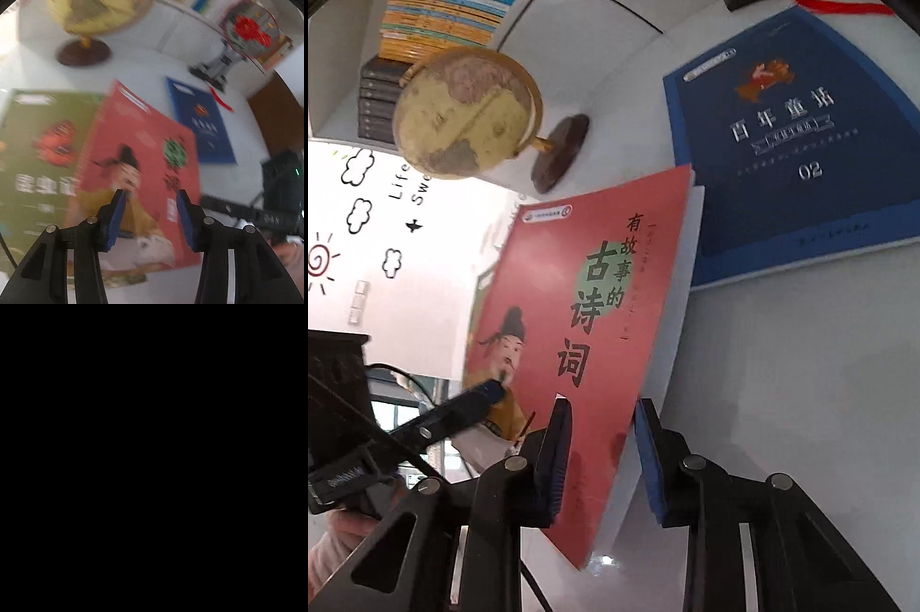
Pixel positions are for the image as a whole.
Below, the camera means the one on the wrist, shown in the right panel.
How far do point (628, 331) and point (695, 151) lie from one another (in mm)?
126

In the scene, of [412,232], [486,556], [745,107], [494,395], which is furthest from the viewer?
[412,232]

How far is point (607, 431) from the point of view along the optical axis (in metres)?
0.124

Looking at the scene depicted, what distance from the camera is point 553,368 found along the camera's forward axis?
157 millimetres

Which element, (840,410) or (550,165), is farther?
(550,165)

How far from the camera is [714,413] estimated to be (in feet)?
0.388

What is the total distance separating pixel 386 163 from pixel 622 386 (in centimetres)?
199.6

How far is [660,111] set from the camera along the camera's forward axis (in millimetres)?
213

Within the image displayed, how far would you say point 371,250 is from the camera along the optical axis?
1.138 metres

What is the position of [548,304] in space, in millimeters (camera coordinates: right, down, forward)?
(-40, -2, 175)

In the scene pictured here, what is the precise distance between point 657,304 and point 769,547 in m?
0.105

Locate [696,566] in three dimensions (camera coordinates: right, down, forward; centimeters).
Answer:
(1.8, 5.2, 3.9)

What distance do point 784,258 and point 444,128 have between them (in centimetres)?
32.8

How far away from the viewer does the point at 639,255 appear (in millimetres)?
143

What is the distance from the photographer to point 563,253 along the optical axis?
180 mm

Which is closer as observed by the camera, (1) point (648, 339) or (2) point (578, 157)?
(1) point (648, 339)

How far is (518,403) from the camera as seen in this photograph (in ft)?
0.551
